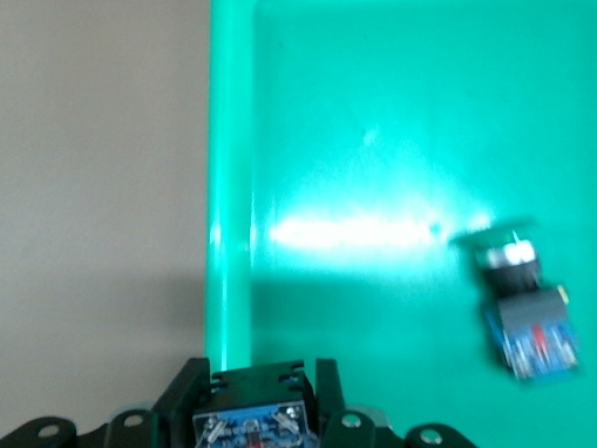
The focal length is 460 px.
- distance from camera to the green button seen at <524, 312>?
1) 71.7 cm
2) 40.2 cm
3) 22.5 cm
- 3
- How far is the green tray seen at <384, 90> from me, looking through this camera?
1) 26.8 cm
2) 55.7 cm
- 1
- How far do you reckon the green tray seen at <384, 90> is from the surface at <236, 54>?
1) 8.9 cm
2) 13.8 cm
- 1
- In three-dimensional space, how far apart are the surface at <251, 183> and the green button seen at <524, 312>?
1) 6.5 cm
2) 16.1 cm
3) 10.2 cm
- 2
